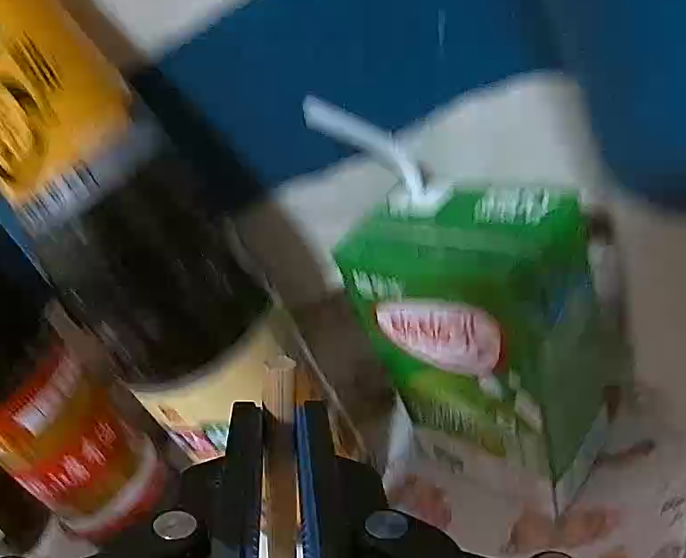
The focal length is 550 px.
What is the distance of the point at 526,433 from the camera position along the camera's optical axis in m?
0.154

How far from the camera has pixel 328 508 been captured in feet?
0.289

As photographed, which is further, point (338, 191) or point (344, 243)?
point (338, 191)

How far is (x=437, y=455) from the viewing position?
0.691ft

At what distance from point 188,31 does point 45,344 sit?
14.1cm

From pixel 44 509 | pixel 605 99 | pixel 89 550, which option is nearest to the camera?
pixel 605 99

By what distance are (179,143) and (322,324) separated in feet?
0.312

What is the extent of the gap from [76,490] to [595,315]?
217mm

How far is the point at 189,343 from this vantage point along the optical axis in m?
0.150

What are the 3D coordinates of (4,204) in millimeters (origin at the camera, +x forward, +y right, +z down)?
(163, -117, -26)

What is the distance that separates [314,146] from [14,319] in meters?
0.138

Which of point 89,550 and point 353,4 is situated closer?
point 353,4

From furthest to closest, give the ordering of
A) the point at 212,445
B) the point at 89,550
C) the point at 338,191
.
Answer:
the point at 89,550 > the point at 338,191 > the point at 212,445

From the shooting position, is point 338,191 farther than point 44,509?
No

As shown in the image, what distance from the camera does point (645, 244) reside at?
17.4 cm

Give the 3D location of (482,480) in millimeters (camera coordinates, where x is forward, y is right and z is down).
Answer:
(193, 54, 76)

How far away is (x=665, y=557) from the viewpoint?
0.181 meters

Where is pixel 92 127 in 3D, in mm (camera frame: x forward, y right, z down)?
(124, -63, -39)

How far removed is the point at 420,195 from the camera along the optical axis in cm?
16.8

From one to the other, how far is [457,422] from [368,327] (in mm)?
46

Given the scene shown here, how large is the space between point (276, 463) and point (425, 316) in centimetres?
6.0

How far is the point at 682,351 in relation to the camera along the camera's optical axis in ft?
0.594

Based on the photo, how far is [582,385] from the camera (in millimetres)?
156
